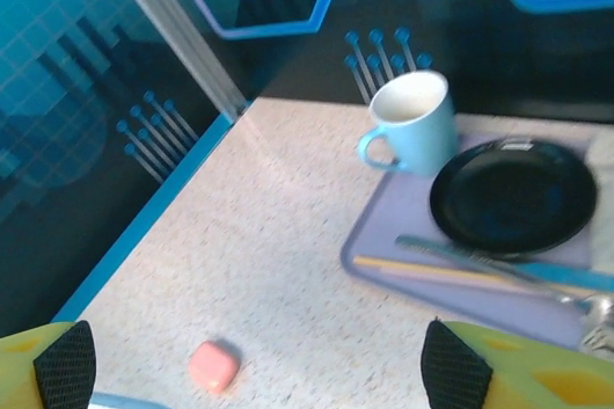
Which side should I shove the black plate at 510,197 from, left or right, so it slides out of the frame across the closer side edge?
left
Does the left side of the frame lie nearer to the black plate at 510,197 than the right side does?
no
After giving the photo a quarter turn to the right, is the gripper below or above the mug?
above
